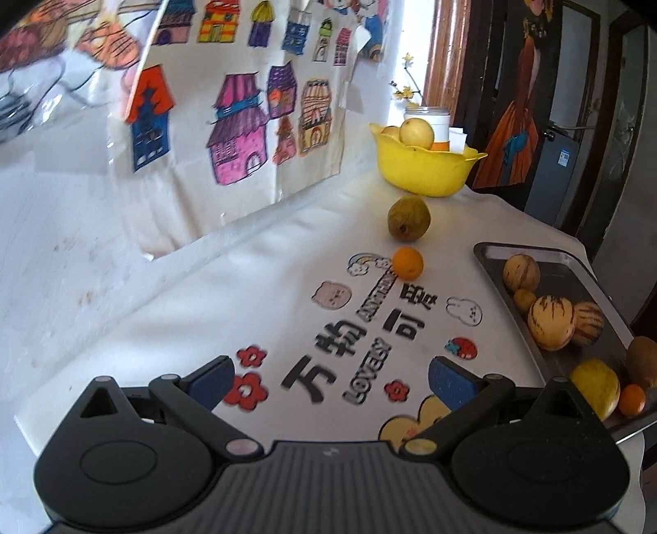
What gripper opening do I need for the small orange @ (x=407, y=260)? 3.3 centimetres
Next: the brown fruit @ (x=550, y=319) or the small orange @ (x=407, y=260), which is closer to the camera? The brown fruit
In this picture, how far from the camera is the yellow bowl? 45.6 centimetres
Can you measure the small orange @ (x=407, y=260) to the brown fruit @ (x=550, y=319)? 15.4 centimetres
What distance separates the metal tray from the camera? 34.5 centimetres
